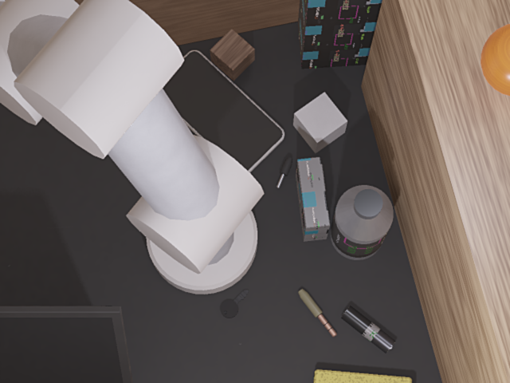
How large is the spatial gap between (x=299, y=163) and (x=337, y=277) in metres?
0.145

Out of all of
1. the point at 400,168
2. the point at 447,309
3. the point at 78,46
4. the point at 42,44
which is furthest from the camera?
the point at 400,168

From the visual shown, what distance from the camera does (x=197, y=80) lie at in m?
1.422

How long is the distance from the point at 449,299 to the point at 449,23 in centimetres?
28.0

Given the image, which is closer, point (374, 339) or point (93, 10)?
point (93, 10)

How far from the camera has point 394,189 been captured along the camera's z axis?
1365mm

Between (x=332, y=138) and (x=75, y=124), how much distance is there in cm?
51.7

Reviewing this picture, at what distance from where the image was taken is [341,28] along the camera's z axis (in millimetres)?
1316

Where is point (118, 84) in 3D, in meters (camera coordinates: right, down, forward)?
(-0.109, -0.086, 0.943)

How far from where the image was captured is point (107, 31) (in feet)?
3.098

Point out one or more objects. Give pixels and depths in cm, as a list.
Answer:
- block [319, 122]: 137.1 cm
- battery [368, 329]: 133.6 cm

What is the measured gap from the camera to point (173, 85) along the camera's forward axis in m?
1.421

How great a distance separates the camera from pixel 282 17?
2162 millimetres

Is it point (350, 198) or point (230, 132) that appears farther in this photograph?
point (230, 132)

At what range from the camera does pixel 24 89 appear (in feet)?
3.152

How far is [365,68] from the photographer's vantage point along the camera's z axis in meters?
1.434

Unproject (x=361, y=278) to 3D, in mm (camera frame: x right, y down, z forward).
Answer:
(123, 101, 1369)

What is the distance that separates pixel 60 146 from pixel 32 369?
291 mm
